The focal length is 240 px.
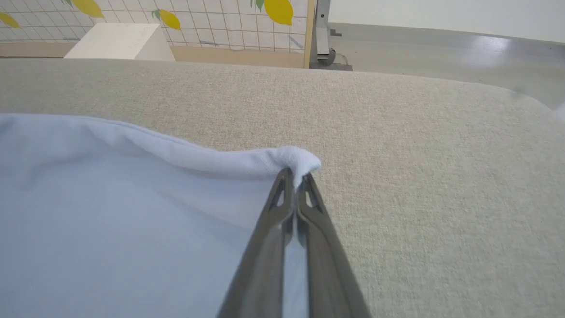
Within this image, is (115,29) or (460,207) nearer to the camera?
(460,207)

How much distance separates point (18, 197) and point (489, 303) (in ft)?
1.12

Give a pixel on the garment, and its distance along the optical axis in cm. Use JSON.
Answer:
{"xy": [122, 231], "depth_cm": 16.4}

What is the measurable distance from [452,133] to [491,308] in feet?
0.48

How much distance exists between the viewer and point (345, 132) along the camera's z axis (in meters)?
0.22

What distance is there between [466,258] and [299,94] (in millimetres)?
196

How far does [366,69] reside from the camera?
0.83m

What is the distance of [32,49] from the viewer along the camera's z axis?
0.86 m

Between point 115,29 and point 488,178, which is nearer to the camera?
point 488,178

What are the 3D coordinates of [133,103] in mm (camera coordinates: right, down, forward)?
(-150, -56, 240)

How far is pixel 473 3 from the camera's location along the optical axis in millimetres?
726

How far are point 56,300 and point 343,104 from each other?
266 millimetres

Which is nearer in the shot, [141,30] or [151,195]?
[151,195]

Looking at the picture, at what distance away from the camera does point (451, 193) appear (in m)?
0.18

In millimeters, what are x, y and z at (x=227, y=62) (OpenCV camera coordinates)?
(-191, -339, 826)

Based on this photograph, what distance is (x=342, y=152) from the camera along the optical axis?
205 millimetres

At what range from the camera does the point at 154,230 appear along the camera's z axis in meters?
0.16

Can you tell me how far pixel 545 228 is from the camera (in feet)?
0.56
